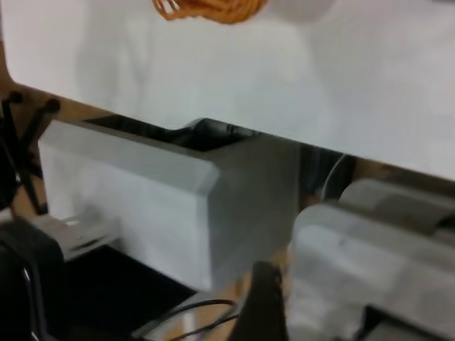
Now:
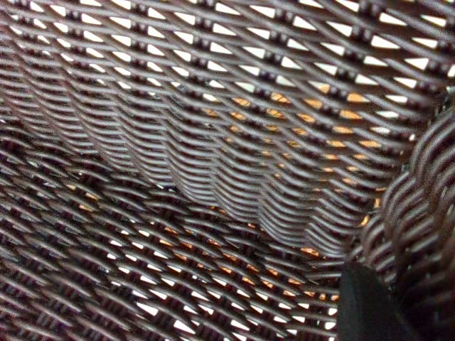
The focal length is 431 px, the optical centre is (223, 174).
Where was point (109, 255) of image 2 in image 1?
out of view
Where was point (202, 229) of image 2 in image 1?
out of view
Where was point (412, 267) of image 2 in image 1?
moved
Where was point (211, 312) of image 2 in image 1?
out of view
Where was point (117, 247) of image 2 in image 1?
out of view
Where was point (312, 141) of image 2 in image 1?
out of view
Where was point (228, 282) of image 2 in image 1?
out of view
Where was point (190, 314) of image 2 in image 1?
out of view
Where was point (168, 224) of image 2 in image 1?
out of view
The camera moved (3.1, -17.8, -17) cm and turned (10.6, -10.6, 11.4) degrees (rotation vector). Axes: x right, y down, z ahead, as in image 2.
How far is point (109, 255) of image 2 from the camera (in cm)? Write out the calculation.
Same point in image 1: out of view, so can't triangulate
Depth ~ 21.9 cm
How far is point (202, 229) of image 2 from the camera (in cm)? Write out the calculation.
Same point in image 1: out of view, so can't triangulate
Depth ~ 22.0 cm
